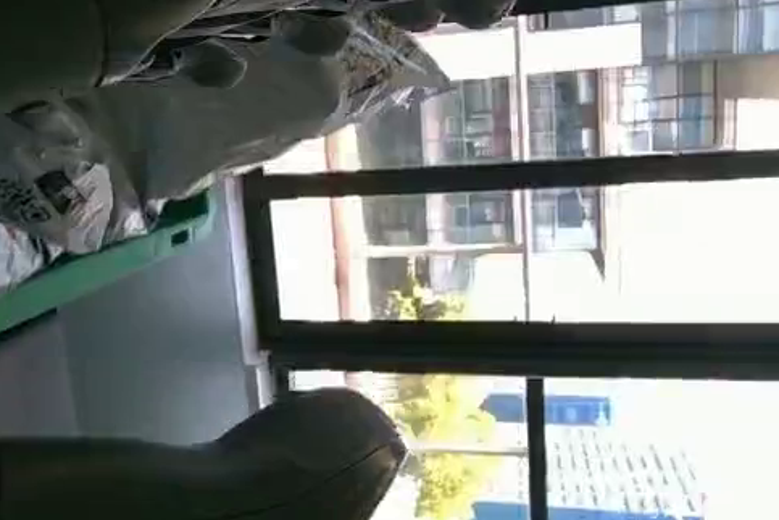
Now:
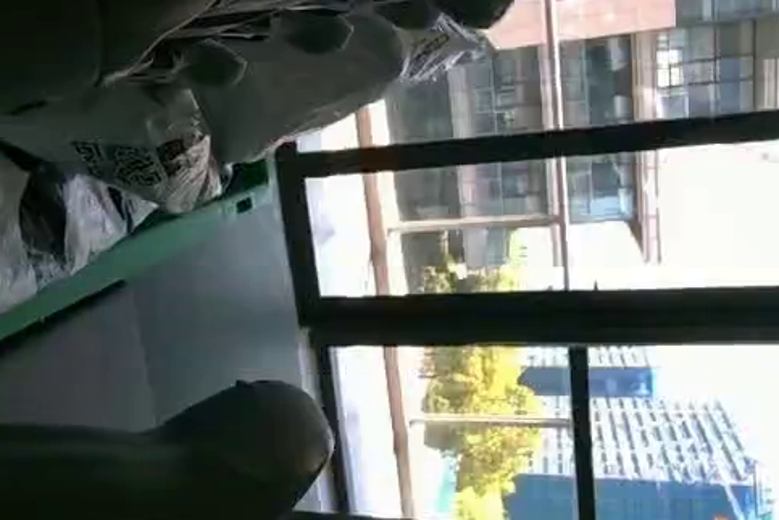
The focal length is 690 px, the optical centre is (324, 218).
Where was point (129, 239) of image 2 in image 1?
[48, 271]
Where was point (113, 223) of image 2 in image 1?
[25, 256]
